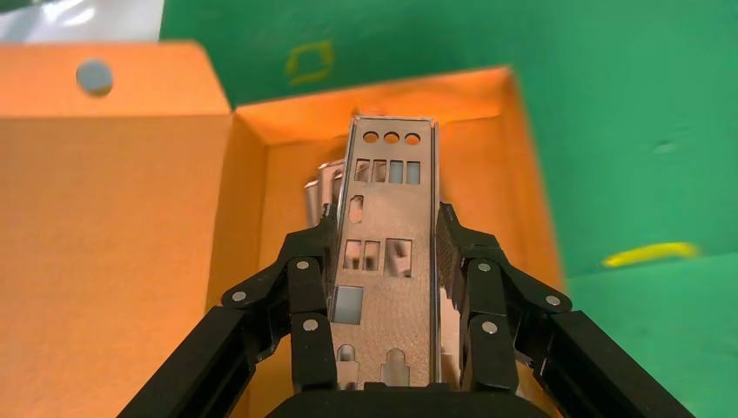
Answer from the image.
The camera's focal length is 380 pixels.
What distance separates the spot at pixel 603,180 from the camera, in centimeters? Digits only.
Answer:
23.4
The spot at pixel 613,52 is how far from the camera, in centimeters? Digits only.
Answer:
26.5
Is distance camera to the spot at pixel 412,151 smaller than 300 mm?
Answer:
yes
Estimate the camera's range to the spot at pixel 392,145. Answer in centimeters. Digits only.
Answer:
18.9
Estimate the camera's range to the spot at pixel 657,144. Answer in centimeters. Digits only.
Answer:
23.6
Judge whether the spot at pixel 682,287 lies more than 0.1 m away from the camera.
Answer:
yes
